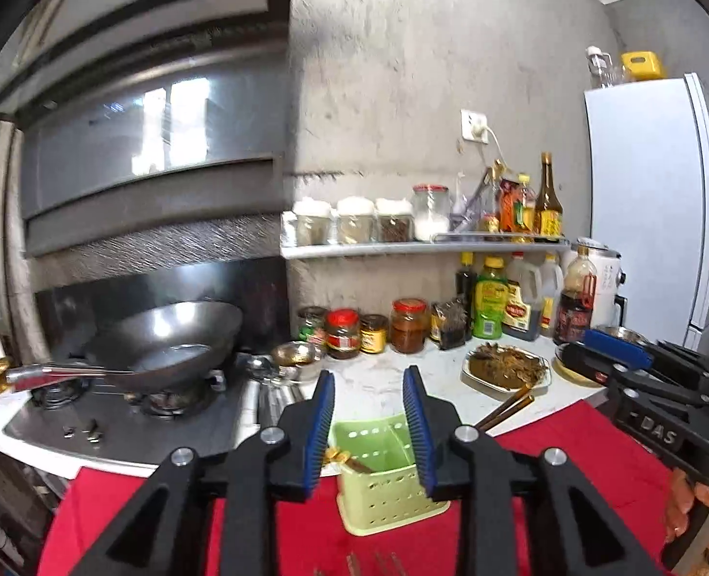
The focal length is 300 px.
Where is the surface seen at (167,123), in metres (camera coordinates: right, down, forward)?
(-0.441, -0.392, 0.522)

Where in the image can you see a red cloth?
[606, 465]

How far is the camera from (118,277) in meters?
0.63

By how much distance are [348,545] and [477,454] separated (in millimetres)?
325

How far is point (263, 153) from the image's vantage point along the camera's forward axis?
59.9cm

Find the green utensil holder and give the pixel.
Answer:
(390, 470)

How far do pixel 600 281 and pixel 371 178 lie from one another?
725mm

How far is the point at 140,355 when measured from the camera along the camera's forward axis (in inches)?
21.74

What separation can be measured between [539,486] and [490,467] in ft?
0.05

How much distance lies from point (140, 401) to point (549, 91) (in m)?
1.49

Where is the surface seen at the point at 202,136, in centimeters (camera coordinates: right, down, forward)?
(-34.7, -35.0, 55.6)

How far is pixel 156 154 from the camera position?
1.772ft

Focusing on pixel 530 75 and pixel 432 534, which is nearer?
pixel 432 534

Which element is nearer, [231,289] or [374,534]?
[374,534]

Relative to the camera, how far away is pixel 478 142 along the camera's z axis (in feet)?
2.40

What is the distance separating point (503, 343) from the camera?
0.78 metres

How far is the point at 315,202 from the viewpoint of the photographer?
0.61 m

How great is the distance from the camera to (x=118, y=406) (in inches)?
18.36

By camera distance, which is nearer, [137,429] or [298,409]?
[298,409]
